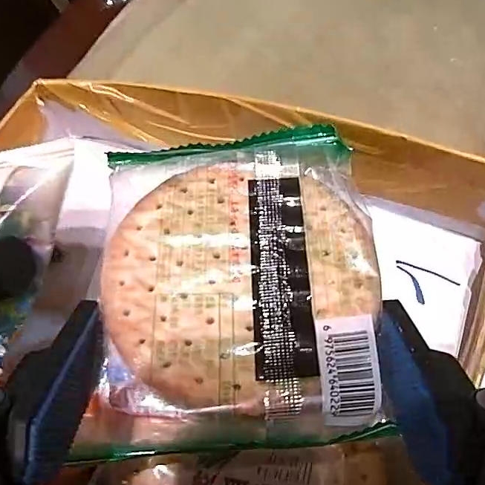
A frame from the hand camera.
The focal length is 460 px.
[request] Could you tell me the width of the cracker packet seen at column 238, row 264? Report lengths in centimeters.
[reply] The cracker packet seen at column 238, row 264 is approximately 7.2 cm in width.
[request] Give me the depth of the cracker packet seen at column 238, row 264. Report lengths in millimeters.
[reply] The estimated depth of the cracker packet seen at column 238, row 264 from the camera is 115 mm.
